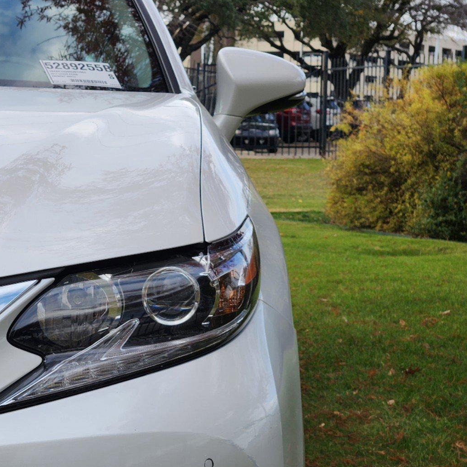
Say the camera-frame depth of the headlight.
about 1.78 m
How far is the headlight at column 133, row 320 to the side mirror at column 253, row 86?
about 1.00 m
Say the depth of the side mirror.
about 2.61 m
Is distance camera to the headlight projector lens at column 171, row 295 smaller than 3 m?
yes
